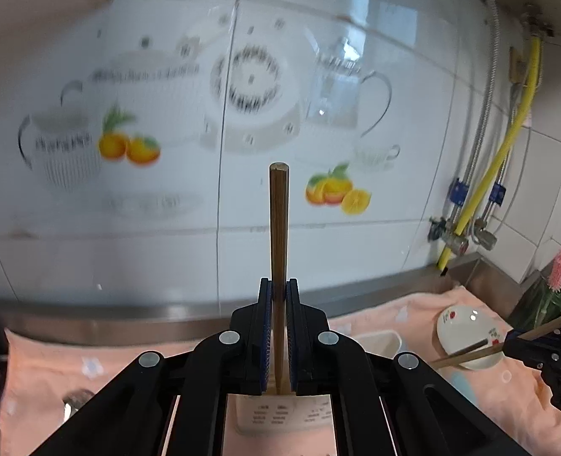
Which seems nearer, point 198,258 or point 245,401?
point 245,401

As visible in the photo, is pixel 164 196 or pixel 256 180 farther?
pixel 256 180

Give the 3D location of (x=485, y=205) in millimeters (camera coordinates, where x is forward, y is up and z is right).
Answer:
(416, 44, 428)

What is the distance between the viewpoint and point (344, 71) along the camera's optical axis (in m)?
0.24

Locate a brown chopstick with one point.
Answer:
(278, 223)

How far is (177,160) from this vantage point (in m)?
0.23

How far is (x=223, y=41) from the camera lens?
7.47 inches

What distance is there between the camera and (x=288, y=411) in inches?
8.78

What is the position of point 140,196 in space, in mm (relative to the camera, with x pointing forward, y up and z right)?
(237, 31, -144)

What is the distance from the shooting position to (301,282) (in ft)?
1.22

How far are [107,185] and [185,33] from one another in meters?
0.17

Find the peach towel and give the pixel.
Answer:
(45,374)

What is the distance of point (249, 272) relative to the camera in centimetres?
33.0

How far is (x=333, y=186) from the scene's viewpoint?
308 millimetres

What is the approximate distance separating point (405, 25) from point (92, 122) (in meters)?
0.38

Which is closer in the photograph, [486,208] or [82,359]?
[82,359]

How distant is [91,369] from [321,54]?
51.6 centimetres

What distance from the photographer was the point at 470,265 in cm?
52.8

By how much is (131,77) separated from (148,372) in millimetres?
234
